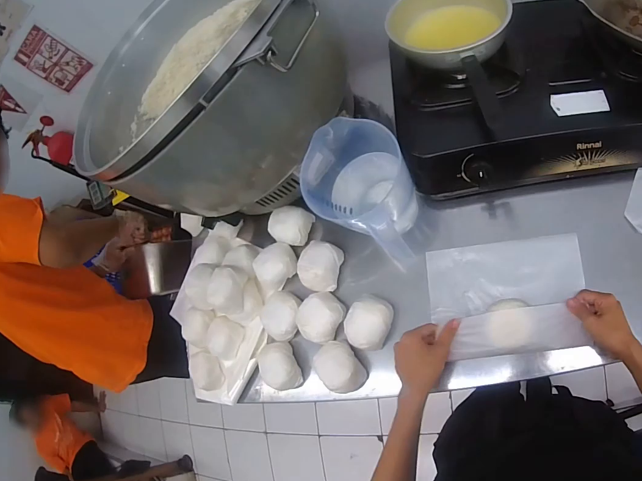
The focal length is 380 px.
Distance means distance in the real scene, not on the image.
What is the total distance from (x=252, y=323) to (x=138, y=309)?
0.371 meters

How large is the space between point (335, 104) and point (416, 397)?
47.1 cm

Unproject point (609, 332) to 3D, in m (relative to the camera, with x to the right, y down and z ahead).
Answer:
(0.362, 0.116, 0.362)

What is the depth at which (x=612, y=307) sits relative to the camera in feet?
1.249

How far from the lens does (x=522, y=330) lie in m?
0.454

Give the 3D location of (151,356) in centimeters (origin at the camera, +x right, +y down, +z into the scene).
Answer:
(-52.7, 31.7, 100.0)

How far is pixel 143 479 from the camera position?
5.127 ft

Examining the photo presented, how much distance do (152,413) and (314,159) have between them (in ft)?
7.429

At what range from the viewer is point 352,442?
137.0 cm

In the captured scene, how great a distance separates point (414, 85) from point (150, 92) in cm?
52.6

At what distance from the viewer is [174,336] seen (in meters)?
1.013

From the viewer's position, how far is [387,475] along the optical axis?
381 mm

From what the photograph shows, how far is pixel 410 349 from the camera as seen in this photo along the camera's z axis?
50.1cm

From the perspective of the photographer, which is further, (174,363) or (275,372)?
(174,363)

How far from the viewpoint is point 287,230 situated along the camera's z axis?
0.687m

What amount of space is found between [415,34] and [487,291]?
0.457m

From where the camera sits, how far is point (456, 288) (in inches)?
21.82

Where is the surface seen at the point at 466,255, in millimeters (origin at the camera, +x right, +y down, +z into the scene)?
(230, 23, 564)

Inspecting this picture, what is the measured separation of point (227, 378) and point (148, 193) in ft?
1.267
